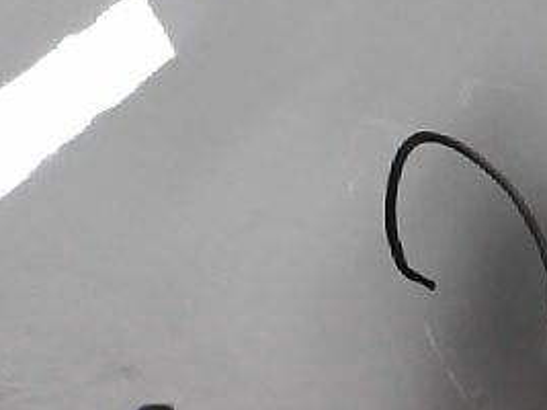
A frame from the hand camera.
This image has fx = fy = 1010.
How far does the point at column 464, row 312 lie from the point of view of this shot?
Its depth is about 0.23 meters.
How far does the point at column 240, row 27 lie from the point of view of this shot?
Its depth is about 0.25 meters.
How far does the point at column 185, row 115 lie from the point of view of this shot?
Its depth is about 0.24 meters.
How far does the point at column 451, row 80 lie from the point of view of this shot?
Its depth is about 0.26 meters.
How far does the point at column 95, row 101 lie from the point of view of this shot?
Its depth is about 0.24 meters.
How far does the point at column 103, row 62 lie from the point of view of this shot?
Its depth is about 0.24 meters.
